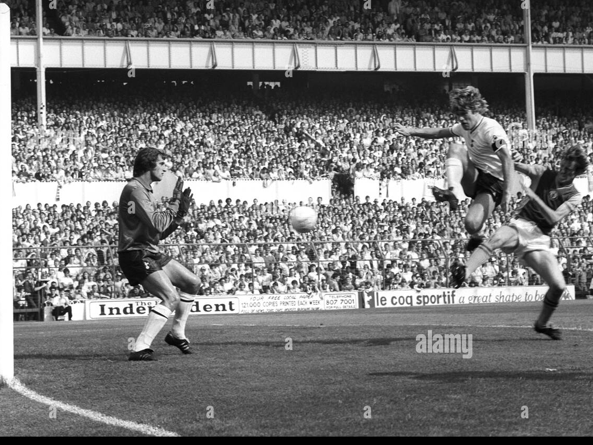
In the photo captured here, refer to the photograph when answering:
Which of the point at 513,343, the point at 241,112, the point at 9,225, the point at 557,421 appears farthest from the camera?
the point at 241,112

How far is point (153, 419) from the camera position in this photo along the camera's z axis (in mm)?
6445

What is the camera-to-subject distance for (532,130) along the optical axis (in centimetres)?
4314

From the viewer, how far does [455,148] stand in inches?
442

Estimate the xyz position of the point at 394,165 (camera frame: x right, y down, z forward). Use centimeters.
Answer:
(407, -238, 3725)

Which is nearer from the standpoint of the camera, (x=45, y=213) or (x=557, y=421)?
(x=557, y=421)

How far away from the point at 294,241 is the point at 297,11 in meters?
22.1

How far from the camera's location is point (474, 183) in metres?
11.1

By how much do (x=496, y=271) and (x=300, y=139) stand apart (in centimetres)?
1395

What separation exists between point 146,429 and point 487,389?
2.75 meters

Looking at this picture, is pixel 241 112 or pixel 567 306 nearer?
pixel 567 306

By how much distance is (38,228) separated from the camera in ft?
90.4

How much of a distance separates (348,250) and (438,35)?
2339cm

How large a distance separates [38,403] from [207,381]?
1.52 m

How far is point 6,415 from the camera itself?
22.6 feet

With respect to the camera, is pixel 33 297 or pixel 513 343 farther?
pixel 33 297

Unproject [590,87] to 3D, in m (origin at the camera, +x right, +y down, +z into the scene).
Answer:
(16.40, -7.54, 49.94)

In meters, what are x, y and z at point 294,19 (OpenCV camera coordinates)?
(-0.11, -10.50, 46.21)

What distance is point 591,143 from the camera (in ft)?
139

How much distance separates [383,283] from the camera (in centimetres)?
2750

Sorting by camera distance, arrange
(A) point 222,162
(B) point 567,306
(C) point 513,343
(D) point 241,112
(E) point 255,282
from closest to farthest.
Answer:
(C) point 513,343 < (B) point 567,306 < (E) point 255,282 < (A) point 222,162 < (D) point 241,112

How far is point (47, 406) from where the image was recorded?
715cm

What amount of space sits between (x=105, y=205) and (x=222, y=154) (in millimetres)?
8027
